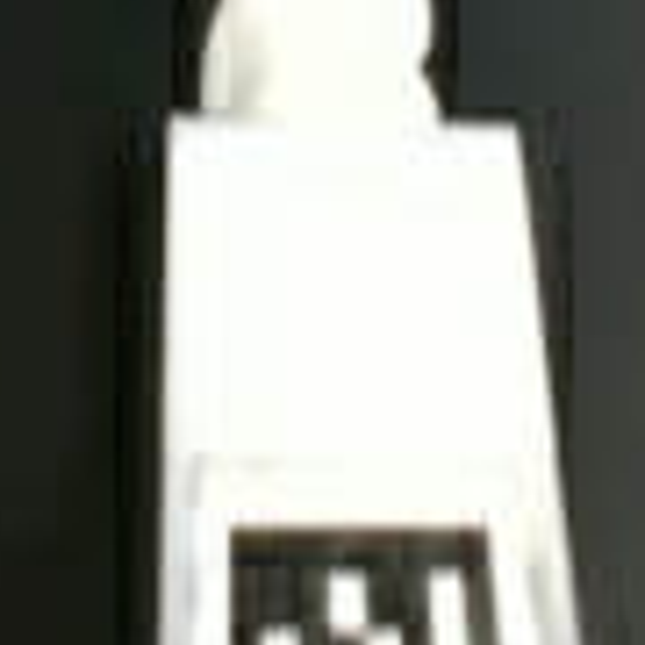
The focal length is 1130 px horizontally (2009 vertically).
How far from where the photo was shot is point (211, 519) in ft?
0.247

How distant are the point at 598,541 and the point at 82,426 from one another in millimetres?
56

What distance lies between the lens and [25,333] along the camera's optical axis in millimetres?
124

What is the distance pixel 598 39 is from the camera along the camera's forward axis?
14.8 cm

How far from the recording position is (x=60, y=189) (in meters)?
0.131

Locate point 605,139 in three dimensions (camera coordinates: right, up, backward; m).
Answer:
(0.036, 0.013, -0.143)

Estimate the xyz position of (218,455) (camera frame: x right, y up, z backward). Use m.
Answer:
(-0.007, -0.005, -0.077)

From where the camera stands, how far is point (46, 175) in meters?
0.131

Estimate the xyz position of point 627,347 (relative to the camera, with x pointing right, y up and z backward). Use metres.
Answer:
(0.035, -0.002, -0.132)

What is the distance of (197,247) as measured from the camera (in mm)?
83

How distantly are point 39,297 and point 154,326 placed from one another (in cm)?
1.3

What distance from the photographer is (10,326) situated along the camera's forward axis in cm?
12.4

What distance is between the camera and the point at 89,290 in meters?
0.127

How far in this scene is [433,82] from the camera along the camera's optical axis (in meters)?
0.142
